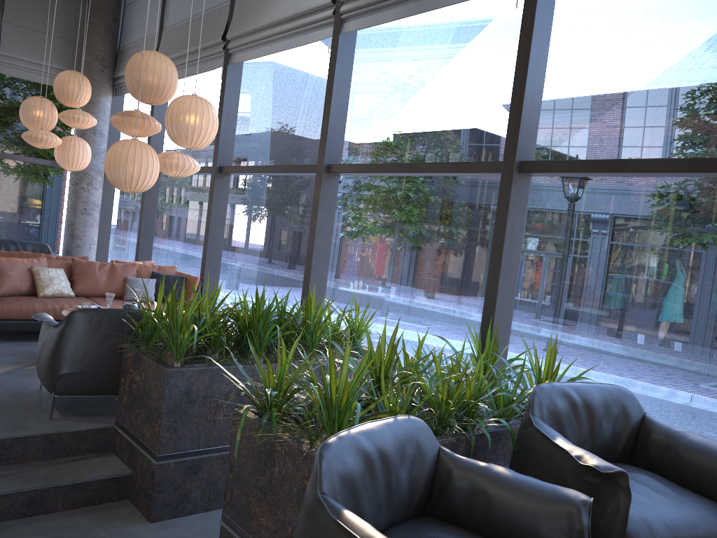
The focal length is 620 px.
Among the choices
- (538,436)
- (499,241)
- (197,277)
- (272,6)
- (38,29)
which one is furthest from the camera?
(38,29)

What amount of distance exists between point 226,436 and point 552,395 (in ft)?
6.47

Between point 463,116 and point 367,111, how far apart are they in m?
1.12

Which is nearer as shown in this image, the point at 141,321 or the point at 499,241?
the point at 141,321

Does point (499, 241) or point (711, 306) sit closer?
point (711, 306)

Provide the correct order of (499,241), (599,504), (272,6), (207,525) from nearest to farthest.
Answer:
(599,504) → (207,525) → (499,241) → (272,6)

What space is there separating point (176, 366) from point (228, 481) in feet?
3.07

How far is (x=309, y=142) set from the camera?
6106mm

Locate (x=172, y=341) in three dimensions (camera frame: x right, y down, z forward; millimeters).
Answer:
(-1098, 428, 3667)

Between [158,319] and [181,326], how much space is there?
477 mm

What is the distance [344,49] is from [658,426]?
13.2 feet

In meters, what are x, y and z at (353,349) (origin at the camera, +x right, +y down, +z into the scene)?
(-0.04, 0.61, 4.70)

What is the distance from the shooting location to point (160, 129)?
5.93 m

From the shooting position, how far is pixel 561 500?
224 centimetres

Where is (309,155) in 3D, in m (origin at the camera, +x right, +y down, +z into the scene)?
(-0.48, -1.11, 6.08)

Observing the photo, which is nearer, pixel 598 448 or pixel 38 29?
pixel 598 448

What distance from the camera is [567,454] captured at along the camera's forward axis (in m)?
2.62

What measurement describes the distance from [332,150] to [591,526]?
397 cm

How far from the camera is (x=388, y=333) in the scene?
16.7 ft

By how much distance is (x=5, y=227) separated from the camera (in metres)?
17.1

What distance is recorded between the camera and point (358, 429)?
2.21 m

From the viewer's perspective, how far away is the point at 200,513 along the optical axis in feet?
13.6

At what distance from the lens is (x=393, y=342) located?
3.35 m
